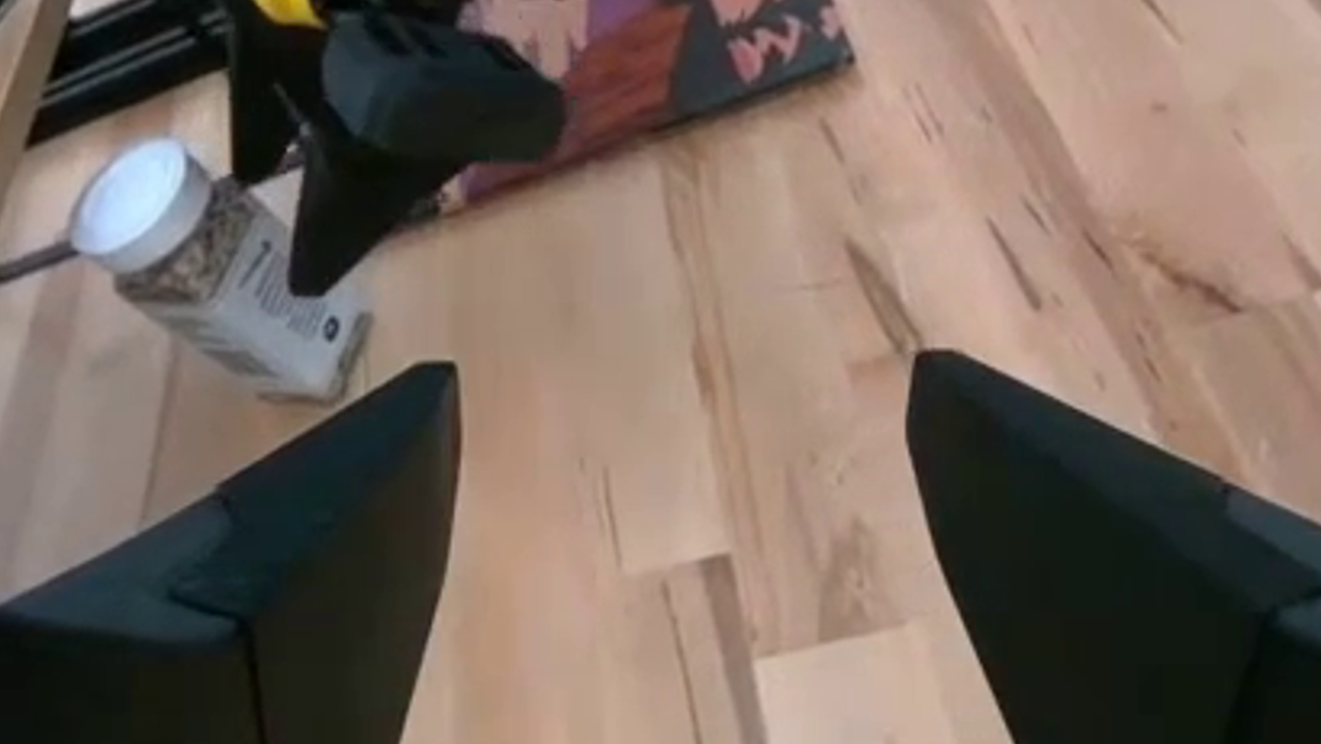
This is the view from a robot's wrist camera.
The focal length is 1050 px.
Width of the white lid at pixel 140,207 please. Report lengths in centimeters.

4.2cm

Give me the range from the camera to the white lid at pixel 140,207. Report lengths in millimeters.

It's 317mm away.

